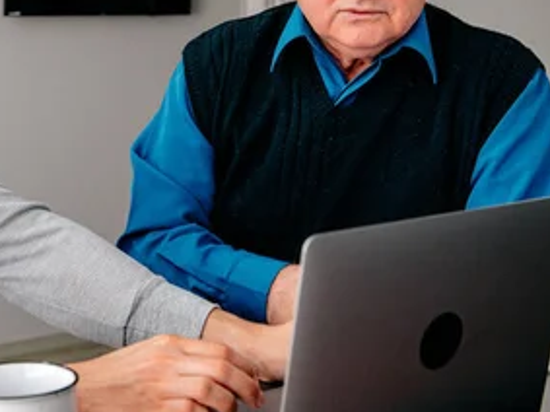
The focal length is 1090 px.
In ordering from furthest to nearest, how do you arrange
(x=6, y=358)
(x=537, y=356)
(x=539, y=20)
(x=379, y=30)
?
(x=6, y=358) → (x=539, y=20) → (x=379, y=30) → (x=537, y=356)

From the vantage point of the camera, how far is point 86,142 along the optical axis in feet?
15.3

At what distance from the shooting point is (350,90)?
1620 millimetres

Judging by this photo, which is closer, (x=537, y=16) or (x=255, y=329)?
(x=255, y=329)

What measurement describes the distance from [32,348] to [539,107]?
11.5 ft

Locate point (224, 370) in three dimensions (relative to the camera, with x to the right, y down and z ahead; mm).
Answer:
(-47, 152, 1017)

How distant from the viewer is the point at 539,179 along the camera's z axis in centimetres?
152

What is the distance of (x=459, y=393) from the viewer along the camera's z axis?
0.93 metres

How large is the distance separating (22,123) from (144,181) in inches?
118

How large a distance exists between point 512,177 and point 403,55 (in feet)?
0.81

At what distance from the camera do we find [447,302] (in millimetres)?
875

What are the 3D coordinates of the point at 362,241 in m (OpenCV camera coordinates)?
(0.06, 0.03, 0.79)

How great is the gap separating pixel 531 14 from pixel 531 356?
2.93 m

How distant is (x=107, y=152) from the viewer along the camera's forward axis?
15.6 feet

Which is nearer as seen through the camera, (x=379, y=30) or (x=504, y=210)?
(x=504, y=210)

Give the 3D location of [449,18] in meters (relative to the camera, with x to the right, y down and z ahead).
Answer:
(0.27, -0.29, 1.67)

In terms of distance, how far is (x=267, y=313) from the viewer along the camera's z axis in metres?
1.48

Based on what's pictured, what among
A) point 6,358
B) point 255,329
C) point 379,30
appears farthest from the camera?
point 6,358

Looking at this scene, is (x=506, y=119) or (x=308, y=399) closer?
(x=308, y=399)

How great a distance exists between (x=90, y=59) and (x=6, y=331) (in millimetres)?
1221

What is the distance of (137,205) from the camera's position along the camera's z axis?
163cm

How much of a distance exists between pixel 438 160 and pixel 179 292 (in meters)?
0.53

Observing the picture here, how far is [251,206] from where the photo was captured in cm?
165
